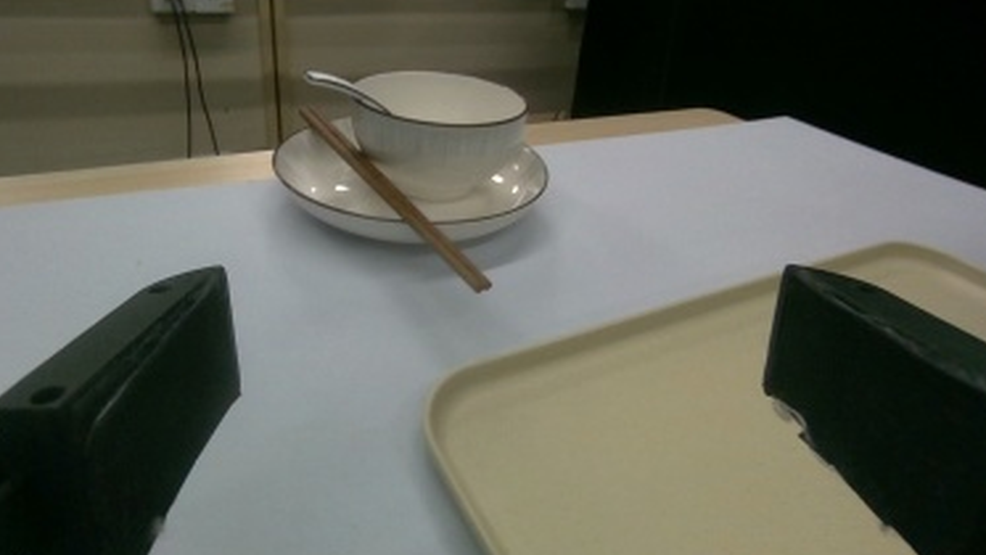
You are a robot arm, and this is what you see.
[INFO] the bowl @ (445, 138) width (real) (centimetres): 10
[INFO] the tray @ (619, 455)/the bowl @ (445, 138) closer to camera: tray
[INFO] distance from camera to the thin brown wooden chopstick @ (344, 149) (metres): 0.37
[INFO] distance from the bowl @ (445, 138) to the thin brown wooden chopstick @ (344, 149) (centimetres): 7
